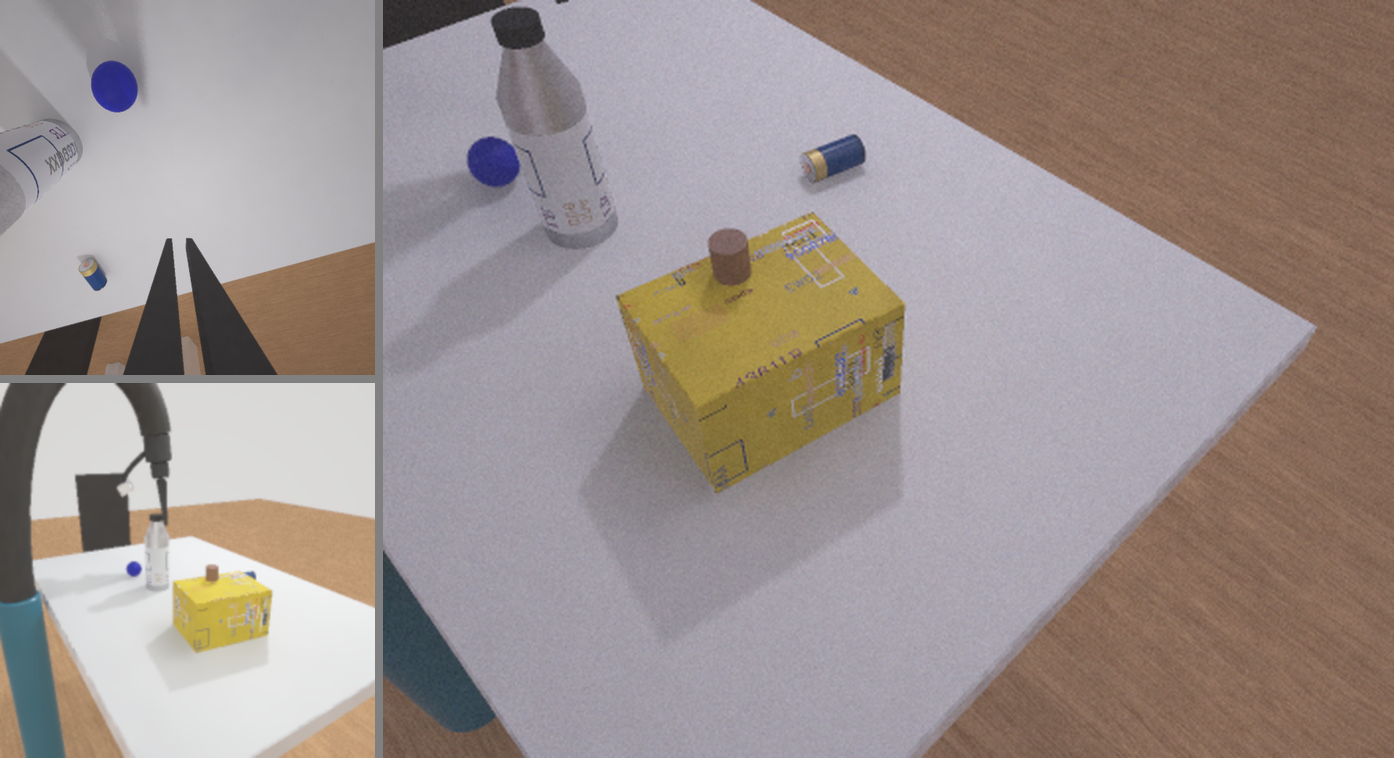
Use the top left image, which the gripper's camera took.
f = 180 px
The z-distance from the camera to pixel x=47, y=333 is 138.4 centimeters.
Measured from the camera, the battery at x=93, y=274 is 26.7 centimeters away.
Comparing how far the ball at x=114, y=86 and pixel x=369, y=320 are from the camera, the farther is pixel x=369, y=320.
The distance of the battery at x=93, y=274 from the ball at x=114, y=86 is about 26.6 centimeters.
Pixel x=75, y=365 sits 113.2 centimeters from the camera.
